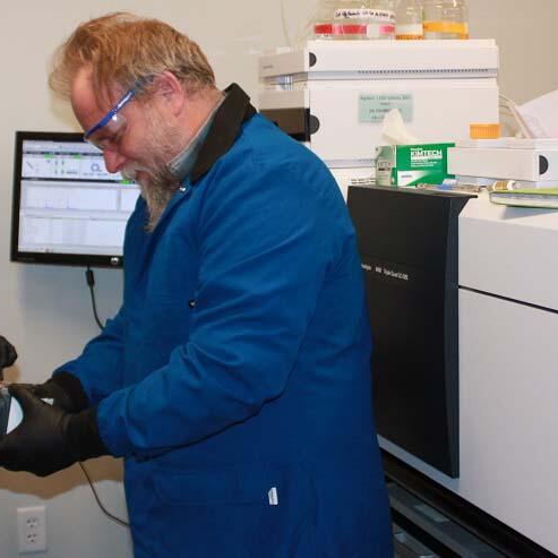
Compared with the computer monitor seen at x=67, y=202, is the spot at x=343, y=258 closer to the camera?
Yes
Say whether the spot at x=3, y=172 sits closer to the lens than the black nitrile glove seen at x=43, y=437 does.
No
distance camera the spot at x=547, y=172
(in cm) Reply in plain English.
About 241 cm.
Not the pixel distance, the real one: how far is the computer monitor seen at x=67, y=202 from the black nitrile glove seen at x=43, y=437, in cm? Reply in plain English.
approx 135 cm
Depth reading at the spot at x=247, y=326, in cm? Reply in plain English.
219 cm from the camera.
